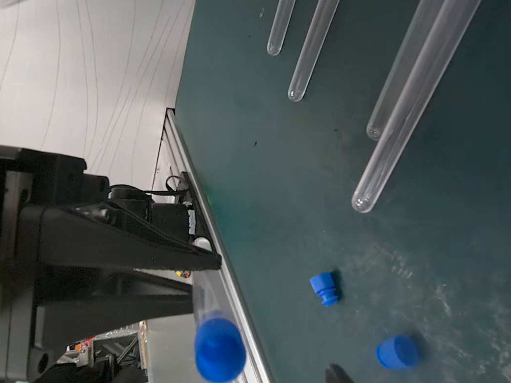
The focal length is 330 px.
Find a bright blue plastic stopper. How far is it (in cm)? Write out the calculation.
Pixel: (398, 356)
Edges: (379, 361), (416, 346)
Apparent span = sqrt((416 - 379)**2 + (361 - 346)**2) = 40 px
Real span ~ 2.1 cm
Depth = focal length * real span / apparent span = 330 * 2.1 / 40 = 17.3 cm
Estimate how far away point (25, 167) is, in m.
0.15
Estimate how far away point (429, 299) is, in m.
0.18
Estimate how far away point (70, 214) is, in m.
0.14
